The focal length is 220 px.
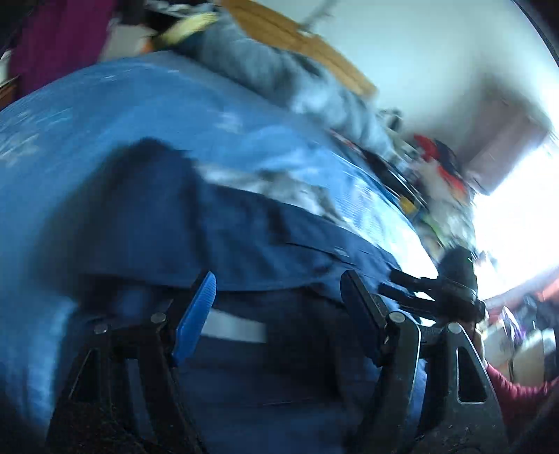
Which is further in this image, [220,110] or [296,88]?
[296,88]

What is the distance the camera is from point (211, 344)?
162 millimetres

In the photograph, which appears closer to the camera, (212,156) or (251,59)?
(212,156)

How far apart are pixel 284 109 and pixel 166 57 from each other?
0.668 metres

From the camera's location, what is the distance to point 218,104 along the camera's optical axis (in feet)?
1.808

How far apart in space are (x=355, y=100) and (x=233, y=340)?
5.021 ft

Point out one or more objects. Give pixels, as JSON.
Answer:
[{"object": "blue bed sheet", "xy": [87, 133]}]

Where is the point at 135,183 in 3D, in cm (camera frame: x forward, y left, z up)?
(21.5, 16.8, 5.1)

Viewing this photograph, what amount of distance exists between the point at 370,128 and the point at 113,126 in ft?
4.945

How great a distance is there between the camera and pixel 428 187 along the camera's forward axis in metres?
1.566

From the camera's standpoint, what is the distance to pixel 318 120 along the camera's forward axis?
1.210 metres

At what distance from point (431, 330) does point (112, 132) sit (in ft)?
1.365

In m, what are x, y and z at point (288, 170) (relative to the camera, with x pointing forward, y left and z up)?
(0.497, -0.027, 0.131)

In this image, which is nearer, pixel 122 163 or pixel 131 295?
pixel 131 295

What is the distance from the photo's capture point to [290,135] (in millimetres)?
703

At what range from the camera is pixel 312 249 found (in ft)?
0.895

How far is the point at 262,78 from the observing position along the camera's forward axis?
0.938 metres

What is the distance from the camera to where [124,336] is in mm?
60
